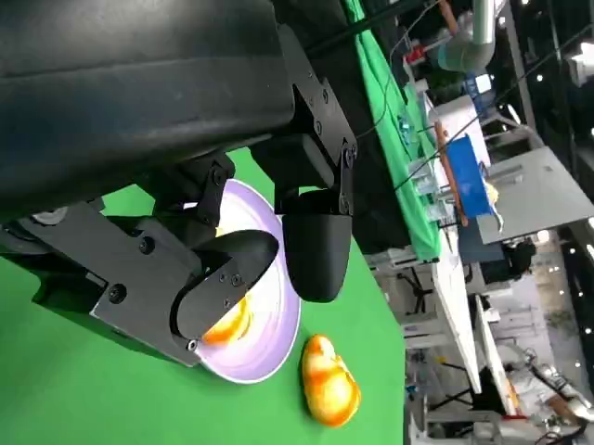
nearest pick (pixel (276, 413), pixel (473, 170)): Pixel (276, 413).
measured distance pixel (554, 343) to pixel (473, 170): 147.7 inches.
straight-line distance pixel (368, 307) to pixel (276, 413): 13.8 inches.
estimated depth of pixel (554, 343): 147.1 inches.
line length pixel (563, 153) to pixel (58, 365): 222.9 inches.
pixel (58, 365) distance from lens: 8.4 inches.
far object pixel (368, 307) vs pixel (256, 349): Pixel (368, 307).
